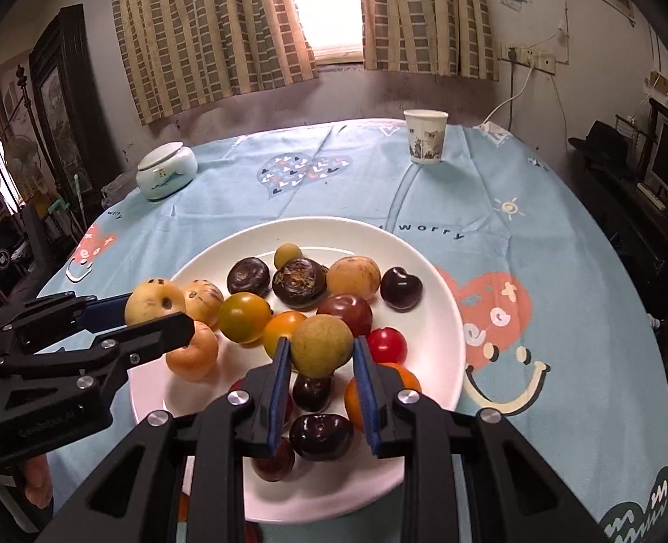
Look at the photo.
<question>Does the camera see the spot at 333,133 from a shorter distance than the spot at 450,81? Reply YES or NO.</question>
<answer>YES</answer>
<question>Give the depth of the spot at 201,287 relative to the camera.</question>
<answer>approx. 0.214 m</answer>
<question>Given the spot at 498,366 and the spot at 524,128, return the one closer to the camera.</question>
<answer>the spot at 498,366</answer>
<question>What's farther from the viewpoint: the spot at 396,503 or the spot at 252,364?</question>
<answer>the spot at 252,364</answer>
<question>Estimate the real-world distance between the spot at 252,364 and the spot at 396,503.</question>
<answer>approx. 0.144 m</answer>
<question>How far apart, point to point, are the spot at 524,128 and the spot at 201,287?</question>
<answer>approx. 1.207 m</answer>
